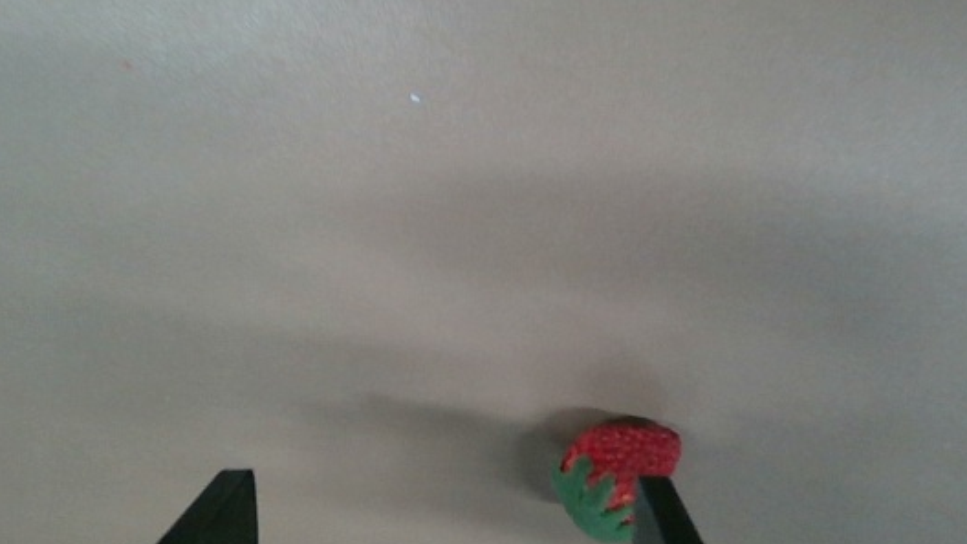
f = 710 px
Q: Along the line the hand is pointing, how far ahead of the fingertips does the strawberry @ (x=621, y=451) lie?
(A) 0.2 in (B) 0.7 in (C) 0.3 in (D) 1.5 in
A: (D) 1.5 in
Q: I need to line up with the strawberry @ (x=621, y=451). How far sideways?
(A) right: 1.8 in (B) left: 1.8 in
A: (A) right: 1.8 in
